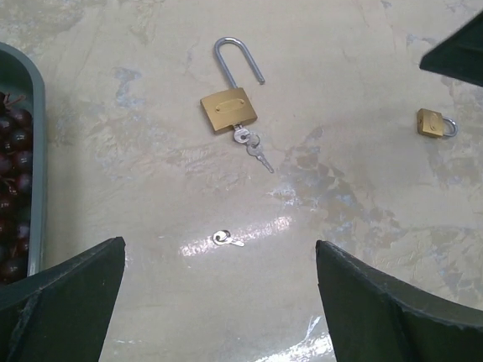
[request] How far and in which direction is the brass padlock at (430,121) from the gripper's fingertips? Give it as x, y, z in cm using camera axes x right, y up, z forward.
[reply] (27.2, 12.0, 29.5)
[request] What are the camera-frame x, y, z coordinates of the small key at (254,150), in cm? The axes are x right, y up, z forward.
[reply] (2.1, 4.9, 39.5)
